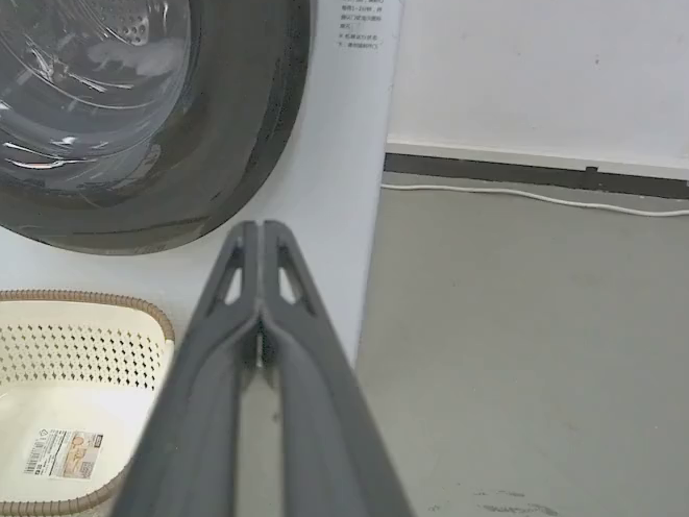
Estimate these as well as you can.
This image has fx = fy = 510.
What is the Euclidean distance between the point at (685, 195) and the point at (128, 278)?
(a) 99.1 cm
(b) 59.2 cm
(a) 99.1 cm
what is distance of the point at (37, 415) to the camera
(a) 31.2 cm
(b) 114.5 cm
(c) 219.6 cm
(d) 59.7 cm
(d) 59.7 cm
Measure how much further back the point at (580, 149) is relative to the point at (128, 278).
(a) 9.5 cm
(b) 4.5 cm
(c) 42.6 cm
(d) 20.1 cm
(c) 42.6 cm
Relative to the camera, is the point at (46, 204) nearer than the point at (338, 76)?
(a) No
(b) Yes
(a) No
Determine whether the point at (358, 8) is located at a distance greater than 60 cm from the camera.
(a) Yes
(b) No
(b) No
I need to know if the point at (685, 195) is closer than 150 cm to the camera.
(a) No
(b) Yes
(b) Yes
